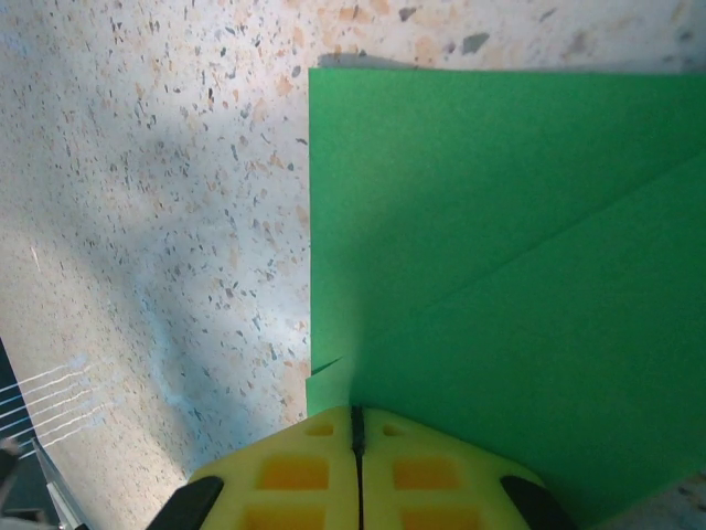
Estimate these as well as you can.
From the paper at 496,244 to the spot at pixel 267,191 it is 54 millimeters.
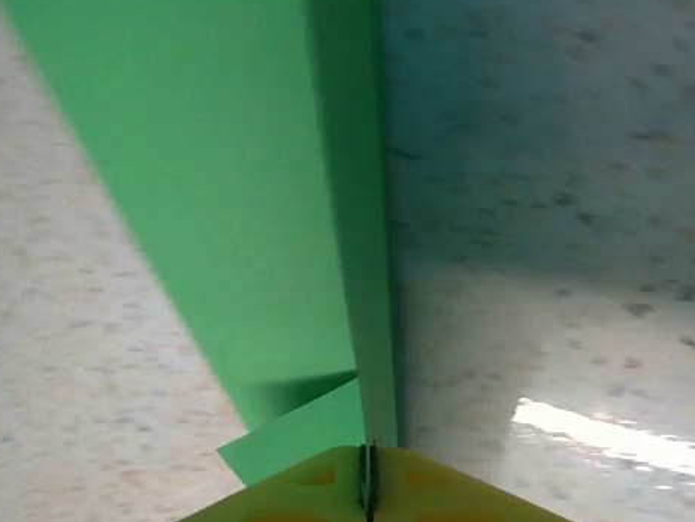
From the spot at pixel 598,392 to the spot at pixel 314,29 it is 101 millimeters.
